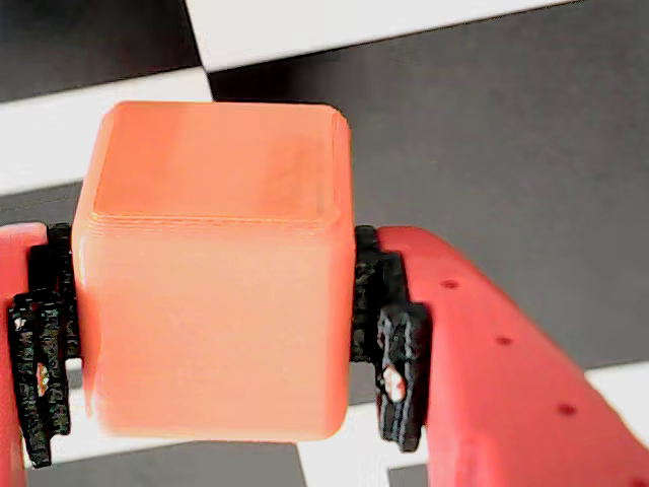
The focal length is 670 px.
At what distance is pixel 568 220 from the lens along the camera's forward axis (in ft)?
0.251

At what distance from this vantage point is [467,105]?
0.069m

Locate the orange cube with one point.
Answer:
[214,294]
